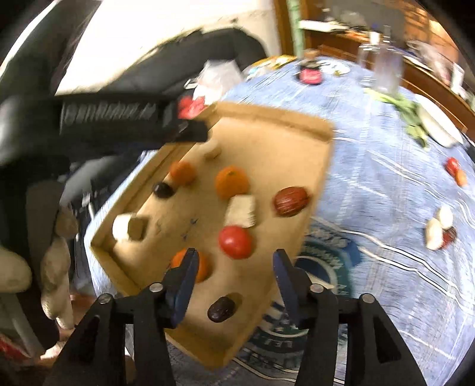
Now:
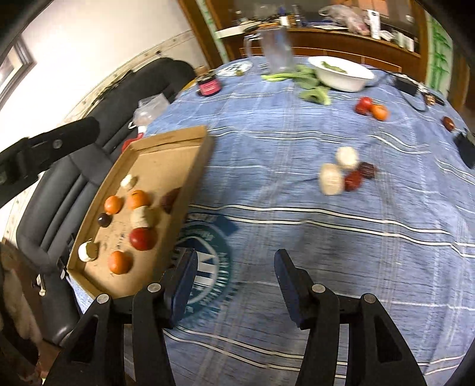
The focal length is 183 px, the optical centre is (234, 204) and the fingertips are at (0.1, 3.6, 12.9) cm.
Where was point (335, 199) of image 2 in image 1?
[431, 253]
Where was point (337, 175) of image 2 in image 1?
[439, 233]
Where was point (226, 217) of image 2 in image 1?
[356, 246]
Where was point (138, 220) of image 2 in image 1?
[244, 215]
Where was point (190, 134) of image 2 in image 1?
[308, 123]
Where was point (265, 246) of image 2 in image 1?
[381, 285]
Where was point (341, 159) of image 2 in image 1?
[443, 217]
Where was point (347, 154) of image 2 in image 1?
[447, 215]
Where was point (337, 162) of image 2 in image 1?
[439, 220]
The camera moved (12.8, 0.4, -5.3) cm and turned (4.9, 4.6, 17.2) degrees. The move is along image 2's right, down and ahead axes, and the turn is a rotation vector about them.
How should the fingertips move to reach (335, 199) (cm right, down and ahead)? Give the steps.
Match in image 1: (431, 253)
Lens distortion: too large to triangulate
Estimated depth ≈ 18.8 cm
Right of the camera ≈ 11.7 cm
Down from the camera ≈ -0.6 cm
From the fingertips = (right, down, depth) − fingertips = (11.7, -0.6, 18.8) − (0.1, 3.6, 12.9) = (11.6, -4.2, 5.9) cm
Between the fingers? no
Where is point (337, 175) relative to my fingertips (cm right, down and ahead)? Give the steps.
Match in image 1: (439, 233)
Lens distortion: too large to triangulate
Estimated depth ≈ 18.0 cm
Right of the camera ≈ 11.6 cm
Down from the camera ≈ -3.3 cm
From the fingertips = (right, down, depth) − fingertips = (11.6, -3.3, 18.0) − (0.1, 3.6, 12.9) = (11.5, -6.9, 5.1) cm
Between the fingers? no
